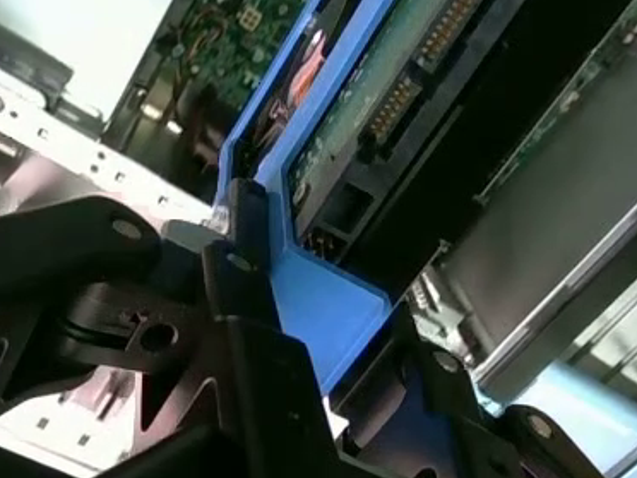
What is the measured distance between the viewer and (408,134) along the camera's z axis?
13.1cm

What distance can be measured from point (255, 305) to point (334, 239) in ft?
0.118

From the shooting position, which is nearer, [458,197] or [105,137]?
[458,197]

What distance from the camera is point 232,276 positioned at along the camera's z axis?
11.1 centimetres

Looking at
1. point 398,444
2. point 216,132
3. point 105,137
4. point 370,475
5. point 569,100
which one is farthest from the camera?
point 569,100

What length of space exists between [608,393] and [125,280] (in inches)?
21.86

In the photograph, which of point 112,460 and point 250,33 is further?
point 112,460

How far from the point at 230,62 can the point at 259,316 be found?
1.172 ft

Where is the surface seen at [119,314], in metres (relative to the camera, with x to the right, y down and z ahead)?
(-0.031, 0.012, 0.102)

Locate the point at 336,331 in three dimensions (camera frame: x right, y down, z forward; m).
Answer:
(0.003, 0.018, 0.135)

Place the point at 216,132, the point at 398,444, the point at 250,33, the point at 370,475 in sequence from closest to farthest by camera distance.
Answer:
the point at 370,475 < the point at 398,444 < the point at 216,132 < the point at 250,33

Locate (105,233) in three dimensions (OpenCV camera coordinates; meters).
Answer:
(-0.033, -0.001, 0.104)

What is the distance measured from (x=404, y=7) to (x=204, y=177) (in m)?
0.192

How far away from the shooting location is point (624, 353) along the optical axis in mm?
592

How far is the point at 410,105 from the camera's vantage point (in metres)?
0.130

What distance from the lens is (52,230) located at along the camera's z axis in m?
0.098

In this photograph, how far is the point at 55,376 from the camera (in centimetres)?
9.9

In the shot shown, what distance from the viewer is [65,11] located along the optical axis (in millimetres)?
282

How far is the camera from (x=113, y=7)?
0.284 metres

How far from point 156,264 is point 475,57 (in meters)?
0.067

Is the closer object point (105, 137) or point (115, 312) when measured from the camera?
point (115, 312)

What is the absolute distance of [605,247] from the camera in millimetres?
347

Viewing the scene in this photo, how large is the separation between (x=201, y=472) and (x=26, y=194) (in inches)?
17.55
